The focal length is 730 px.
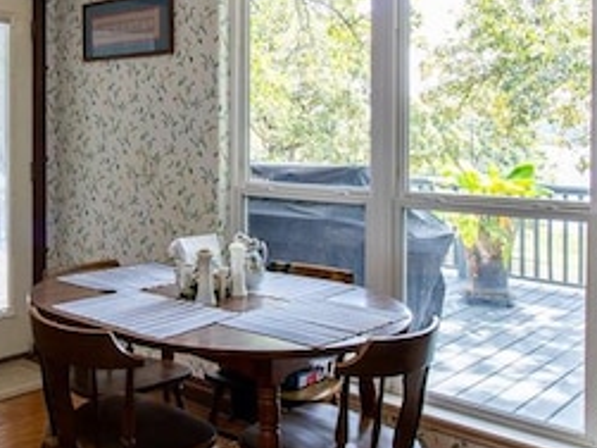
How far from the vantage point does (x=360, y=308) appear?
2177mm

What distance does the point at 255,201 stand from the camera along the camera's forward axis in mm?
3202

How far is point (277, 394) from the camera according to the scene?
5.91 ft

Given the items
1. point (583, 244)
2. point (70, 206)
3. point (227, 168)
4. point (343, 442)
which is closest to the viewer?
point (343, 442)

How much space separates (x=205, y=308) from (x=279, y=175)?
1105 millimetres

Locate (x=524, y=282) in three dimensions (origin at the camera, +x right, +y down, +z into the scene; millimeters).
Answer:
(704, 176, 2590)

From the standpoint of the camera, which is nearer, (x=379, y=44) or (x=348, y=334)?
(x=348, y=334)

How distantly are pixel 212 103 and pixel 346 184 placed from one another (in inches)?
27.4

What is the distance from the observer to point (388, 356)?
173 cm

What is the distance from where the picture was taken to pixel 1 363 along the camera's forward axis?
3.67 metres

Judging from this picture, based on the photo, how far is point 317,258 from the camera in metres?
3.05

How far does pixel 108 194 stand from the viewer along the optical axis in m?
3.59

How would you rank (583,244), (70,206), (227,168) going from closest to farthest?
(583,244) → (227,168) → (70,206)

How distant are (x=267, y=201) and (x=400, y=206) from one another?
2.08 ft

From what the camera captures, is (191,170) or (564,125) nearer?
(564,125)

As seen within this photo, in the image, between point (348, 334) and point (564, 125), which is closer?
point (348, 334)

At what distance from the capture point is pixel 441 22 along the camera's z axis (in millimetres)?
2641

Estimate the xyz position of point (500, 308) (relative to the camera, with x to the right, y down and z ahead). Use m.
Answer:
(0.65, 0.27, 2.66)

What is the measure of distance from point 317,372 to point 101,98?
1.83m

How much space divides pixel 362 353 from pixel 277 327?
0.30 metres

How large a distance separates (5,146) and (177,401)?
1772 millimetres

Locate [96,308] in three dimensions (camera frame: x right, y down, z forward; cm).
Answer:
(-59, 24, 206)

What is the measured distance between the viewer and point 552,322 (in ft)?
8.39
